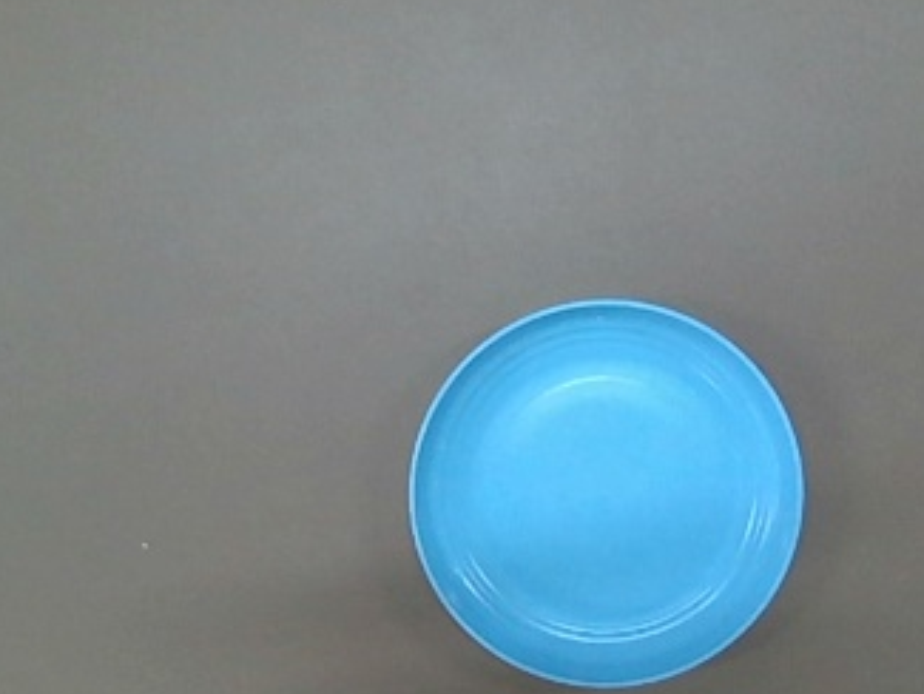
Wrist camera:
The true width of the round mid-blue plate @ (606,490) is 7.7 inches.
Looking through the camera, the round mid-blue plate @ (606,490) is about 22.5 inches away.
